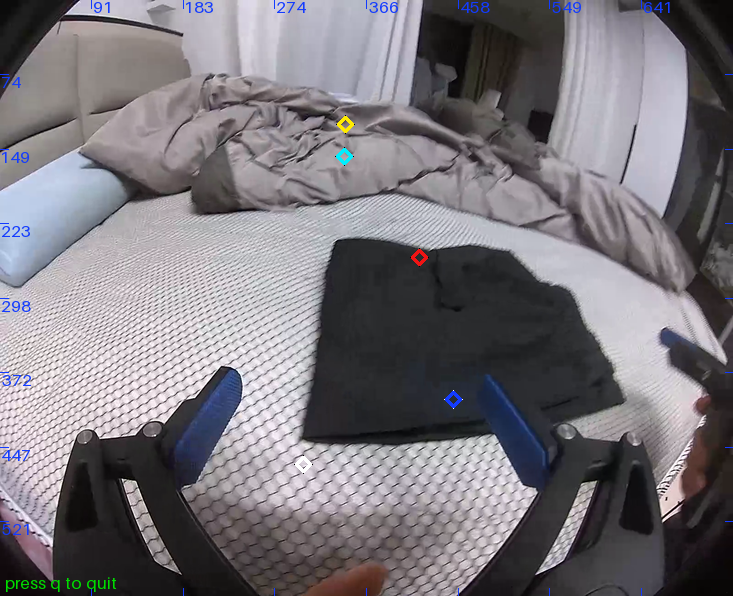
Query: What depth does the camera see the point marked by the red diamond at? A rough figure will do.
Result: 39 cm.
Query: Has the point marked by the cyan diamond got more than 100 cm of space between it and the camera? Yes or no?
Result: No.
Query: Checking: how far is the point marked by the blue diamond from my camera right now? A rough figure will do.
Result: 22 cm.
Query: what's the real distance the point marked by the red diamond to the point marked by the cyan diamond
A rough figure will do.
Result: 41 cm.
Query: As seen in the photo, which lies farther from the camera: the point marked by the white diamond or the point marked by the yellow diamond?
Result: The point marked by the yellow diamond.
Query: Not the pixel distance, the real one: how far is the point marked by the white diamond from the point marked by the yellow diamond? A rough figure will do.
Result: 90 cm.
